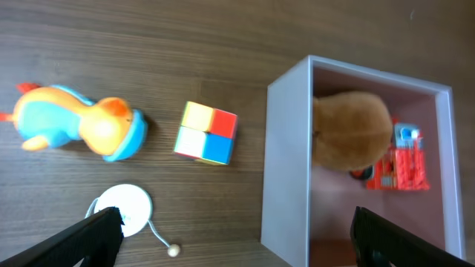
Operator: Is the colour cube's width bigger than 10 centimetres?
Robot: Nope.
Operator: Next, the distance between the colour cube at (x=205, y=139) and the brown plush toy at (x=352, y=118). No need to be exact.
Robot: ~15 centimetres.
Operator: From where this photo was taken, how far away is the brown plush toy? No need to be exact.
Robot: ~24 centimetres.
